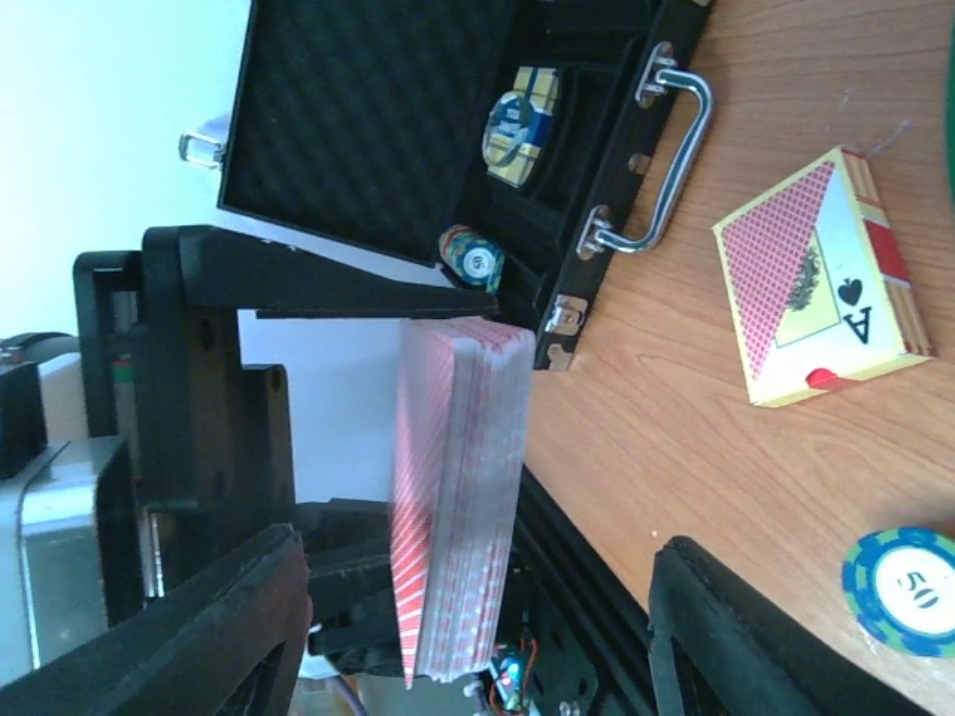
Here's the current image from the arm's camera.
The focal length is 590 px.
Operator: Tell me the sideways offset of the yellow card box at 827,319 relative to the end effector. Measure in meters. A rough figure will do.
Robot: Right 0.13 m.
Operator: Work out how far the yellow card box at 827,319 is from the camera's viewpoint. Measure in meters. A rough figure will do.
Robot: 0.23 m.
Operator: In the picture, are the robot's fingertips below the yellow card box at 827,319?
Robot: Yes.
